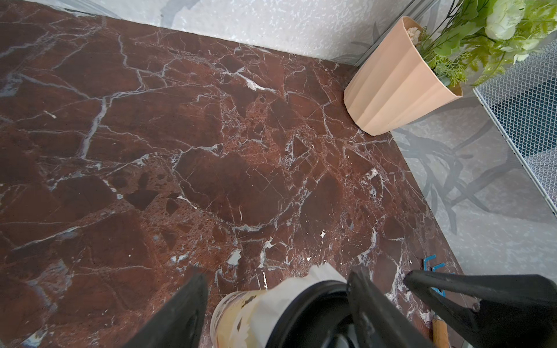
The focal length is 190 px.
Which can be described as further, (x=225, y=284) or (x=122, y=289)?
(x=225, y=284)

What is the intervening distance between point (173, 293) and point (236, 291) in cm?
7.1

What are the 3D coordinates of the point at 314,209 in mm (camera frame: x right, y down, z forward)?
(67, 61, 349)

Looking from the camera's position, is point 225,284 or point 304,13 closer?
point 225,284

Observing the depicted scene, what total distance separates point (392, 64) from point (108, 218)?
0.520 m

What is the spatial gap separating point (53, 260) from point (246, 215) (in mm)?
193

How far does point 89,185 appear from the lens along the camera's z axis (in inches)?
8.30

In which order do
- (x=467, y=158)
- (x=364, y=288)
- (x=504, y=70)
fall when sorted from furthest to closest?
1. (x=467, y=158)
2. (x=504, y=70)
3. (x=364, y=288)

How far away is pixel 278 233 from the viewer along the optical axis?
30.0 centimetres

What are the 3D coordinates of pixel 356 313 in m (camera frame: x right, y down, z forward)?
(0.035, 0.058, 0.086)

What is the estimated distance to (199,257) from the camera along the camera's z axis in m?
0.237

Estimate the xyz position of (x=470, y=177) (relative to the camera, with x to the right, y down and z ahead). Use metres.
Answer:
(0.526, 0.009, 0.531)

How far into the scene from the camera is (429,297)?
14.6 centimetres

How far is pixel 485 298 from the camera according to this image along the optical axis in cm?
12.6

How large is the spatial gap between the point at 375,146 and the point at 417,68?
203 millimetres

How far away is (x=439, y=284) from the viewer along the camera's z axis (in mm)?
136

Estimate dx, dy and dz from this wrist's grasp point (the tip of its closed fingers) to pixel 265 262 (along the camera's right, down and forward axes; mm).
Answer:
(-16, 66, 179)

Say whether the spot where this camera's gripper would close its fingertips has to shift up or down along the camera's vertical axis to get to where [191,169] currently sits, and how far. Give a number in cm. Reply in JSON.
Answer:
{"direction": "up", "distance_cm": 5.5}

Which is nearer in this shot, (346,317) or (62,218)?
(346,317)

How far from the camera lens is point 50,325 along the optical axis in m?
0.166

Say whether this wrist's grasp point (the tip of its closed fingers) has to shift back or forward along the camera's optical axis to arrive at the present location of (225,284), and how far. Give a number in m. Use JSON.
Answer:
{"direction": "forward", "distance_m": 0.145}

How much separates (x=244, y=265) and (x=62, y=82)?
0.304m

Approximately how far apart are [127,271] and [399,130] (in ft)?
2.465

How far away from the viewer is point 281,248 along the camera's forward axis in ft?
0.959

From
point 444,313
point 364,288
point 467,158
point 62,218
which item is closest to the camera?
point 364,288

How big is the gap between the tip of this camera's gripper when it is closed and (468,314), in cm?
16.8

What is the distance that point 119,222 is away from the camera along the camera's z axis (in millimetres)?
212
